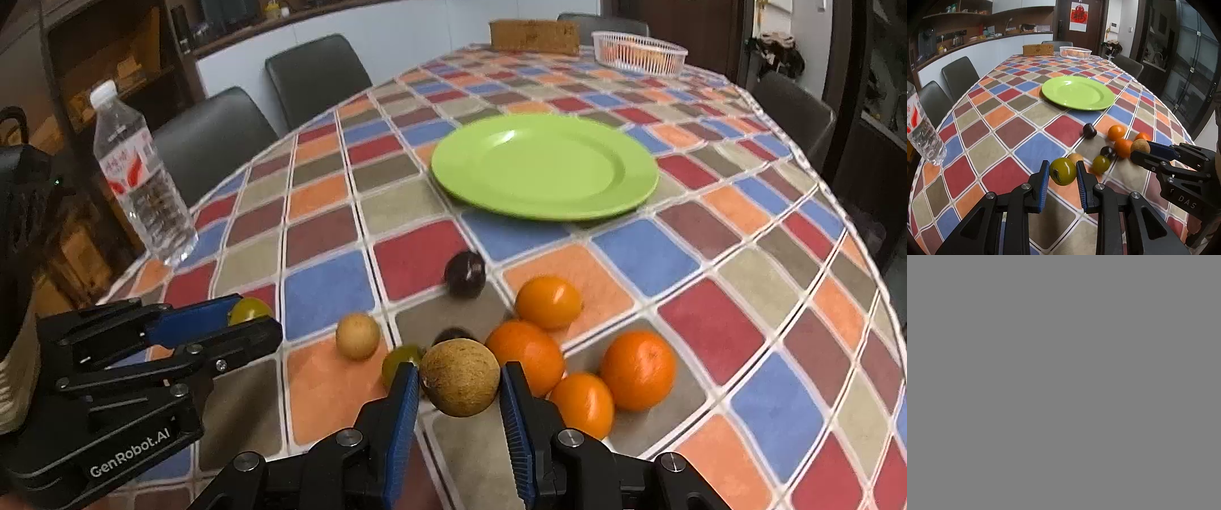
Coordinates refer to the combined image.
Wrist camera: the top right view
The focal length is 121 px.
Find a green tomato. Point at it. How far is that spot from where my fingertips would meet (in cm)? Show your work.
Where the fingertips would meet: at (1062, 164), depth ≈ 13.1 cm
Green tomato: at (1062, 172), depth ≈ 11.0 cm
Ahead = object depth − fingertip depth = 11.0 − 13.1 = -2.1 cm
Right of the fingertips ≈ 0.0 cm
Down from the fingertips ≈ 0.2 cm
Distance = √(ahead² + right² + down²) = √((-2.1)² + 0.0² + 0.2²) = 2.1 cm
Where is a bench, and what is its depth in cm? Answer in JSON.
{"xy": [1032, 145], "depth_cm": 21.3}
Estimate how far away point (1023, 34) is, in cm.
135.3
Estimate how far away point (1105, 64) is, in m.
0.77
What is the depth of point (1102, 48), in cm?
184.4
